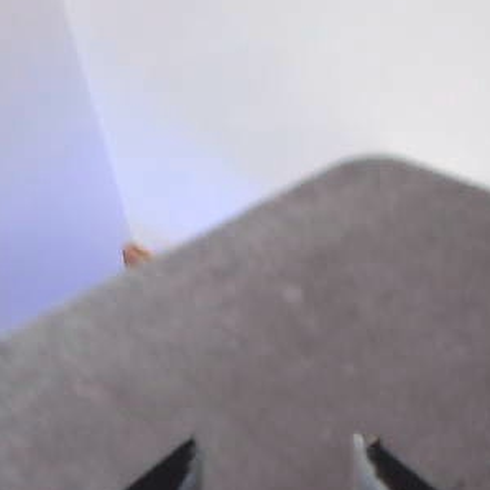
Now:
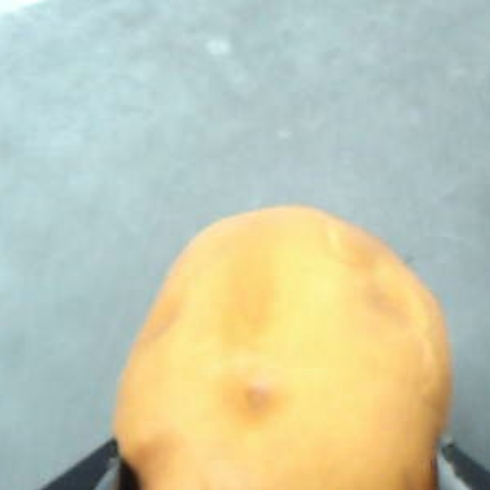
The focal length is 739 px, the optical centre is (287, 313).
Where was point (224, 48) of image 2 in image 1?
[298, 294]
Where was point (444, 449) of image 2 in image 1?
on the gripper
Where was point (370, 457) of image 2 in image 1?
out of view
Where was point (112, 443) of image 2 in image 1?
on the gripper
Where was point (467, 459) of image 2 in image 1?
on the gripper
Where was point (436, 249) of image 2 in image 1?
[484, 475]
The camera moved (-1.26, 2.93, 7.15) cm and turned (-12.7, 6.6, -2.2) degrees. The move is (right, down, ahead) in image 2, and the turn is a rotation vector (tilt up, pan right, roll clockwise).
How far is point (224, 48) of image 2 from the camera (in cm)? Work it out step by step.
Match in image 1: (298, 294)
Lens distortion: small
Corrected for the turn = (298, 294) rotated by (12.7, -6.6, 2.2) degrees = (215, 124)
Shift in y = 124 − 48 = 76 px
Pixels from centre = 124 − 313 = -189 px
Depth = (focal length × move down − pixels from centre × move ahead) / shift = (739 × 2.93 − (-189) × 7.15) / 76 = (2165.27 − (-1351.35)) / 76 = 3516.62 / 76 = 46.3 cm
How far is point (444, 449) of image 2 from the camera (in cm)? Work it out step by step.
Match in image 1: it moves with the camera, so can't triangulate
Depth ≈ 12.6 cm
